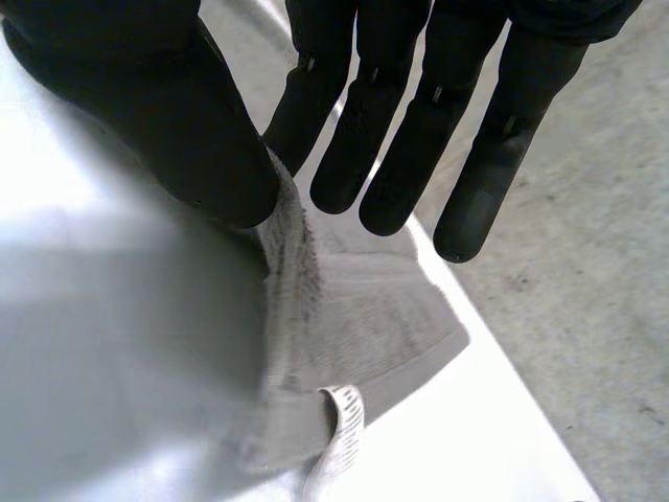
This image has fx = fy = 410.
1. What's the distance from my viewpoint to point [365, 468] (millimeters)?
Close to 180 millimeters.
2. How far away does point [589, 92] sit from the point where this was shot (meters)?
Depth: 0.535 meters.
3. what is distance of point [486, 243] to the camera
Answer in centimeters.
Estimated at 58.9 centimeters.
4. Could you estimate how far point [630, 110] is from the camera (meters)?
About 0.512 meters from the camera.
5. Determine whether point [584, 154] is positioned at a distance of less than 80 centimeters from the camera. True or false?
True
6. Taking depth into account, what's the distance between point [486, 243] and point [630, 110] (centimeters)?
About 23.9 centimeters, straight-line.
